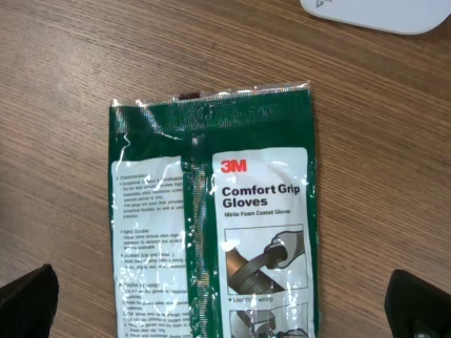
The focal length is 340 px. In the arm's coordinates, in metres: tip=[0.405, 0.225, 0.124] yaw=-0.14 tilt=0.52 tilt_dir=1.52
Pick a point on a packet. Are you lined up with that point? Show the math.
Packet: pixel (214, 234)
Spot straight below the gripper: (232, 234)
Offset right in the image ≈ -0.010 m
Offset up in the image ≈ 0.000 m
Image right, in the arm's axes = (cos(yaw), sin(yaw)) = (cos(-0.14), sin(-0.14)) = (0.990, -0.140)
Image up, in the arm's axes = (-sin(yaw), cos(yaw)) = (0.140, 0.990)
Move = offset right × image right + offset up × image up = -0.010 × (0.990, -0.140) + 0.000 × (0.140, 0.990) = (-0.010, 0.001) m
New position = tip + move = (0.405, 0.225) + (-0.010, 0.001) = (0.395, 0.226) m
Distance to move = √((-0.010)² + 0.001²) = 0.010 m
Lined up (within 0.02 m)? 0.010 < 0.02, so yes
